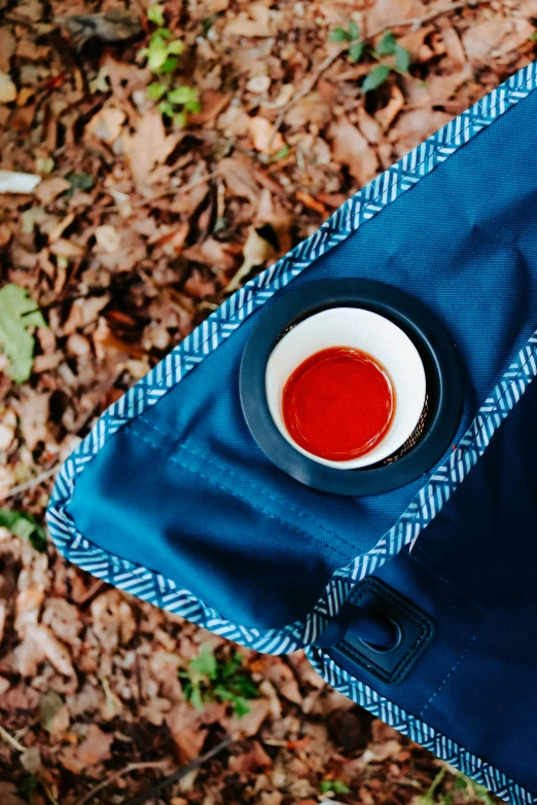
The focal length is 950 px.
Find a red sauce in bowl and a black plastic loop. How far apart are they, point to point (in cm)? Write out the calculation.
Red sauce in bowl: at (338, 403), depth ≈ 49.2 cm
Black plastic loop: at (433, 370), depth ≈ 48.1 cm
Gap across the image ≈ 5.0 cm
Depth gap = 49.2 − 48.1 = 1.1 cm
Total distance = √(gap across the image² + depth gap²) = √(5.0² + 1.1²) = 5.1 cm
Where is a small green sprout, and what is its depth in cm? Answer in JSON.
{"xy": [164, 71], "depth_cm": 68.0}
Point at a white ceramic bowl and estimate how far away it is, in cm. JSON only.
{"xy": [368, 342], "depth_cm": 48.7}
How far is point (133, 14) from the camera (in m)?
0.684
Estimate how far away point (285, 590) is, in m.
0.476
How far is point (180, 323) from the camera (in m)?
0.652
